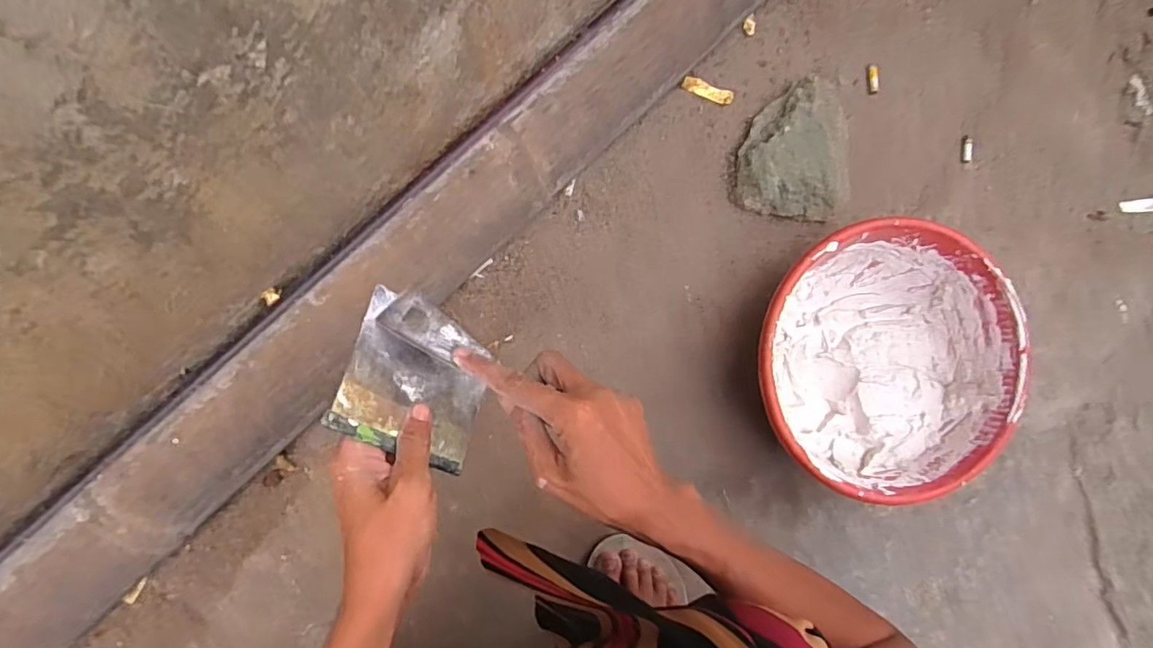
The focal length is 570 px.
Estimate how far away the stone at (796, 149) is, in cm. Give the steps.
Endpoints: (805, 77), (804, 223)
Physical size ≈ 14.6 cm
Size in the image = √((805 − 804)² + (223 − 77)²) = 146 px
Depth = focal length × physical size / size in the image = 570 × 14.6 / 146 = 57.0 cm
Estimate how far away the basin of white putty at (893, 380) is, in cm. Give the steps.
Endpoints: (893, 217), (893, 507)
Physical size ≈ 28.8 cm
Size in the image = 507 − 217 = 290 px
Depth = focal length × physical size / size in the image = 570 × 28.8 / 290 = 56.6 cm
